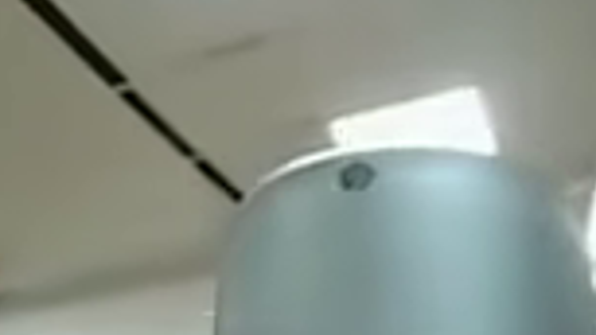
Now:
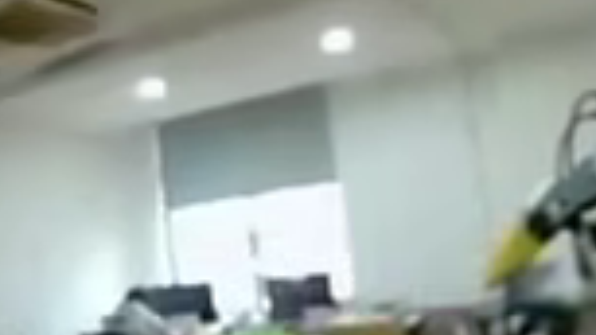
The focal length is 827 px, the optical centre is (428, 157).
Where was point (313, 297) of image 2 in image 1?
out of view
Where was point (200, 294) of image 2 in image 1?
out of view
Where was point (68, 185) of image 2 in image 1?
out of view
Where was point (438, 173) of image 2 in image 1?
out of view
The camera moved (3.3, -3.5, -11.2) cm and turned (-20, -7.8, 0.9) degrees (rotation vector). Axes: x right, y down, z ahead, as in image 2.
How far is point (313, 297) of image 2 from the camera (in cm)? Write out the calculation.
Same point in image 1: out of view, so can't triangulate
Depth by eye ≈ 545.6 cm
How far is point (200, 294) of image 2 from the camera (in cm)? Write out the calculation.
Same point in image 1: out of view, so can't triangulate
Depth by eye ≈ 563.3 cm
